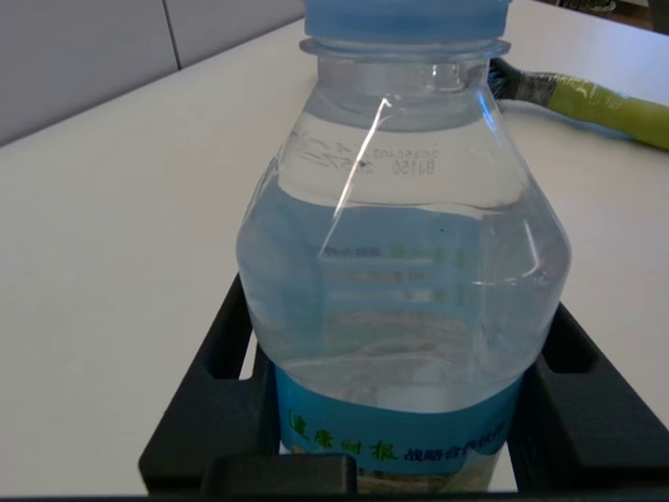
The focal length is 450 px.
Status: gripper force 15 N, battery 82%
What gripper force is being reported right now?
15 N
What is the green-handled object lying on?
It is lying on the white table.
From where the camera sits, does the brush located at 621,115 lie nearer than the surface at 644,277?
no
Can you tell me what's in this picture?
A clear plastic bottle of liquid with a blue cap and a blue label sits between black gripper jaws over a white table, with a green-handled object lying behind it.
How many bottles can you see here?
There is one bottle.
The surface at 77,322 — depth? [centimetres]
approximately 22.0 cm
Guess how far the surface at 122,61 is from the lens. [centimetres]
approximately 35.9 cm
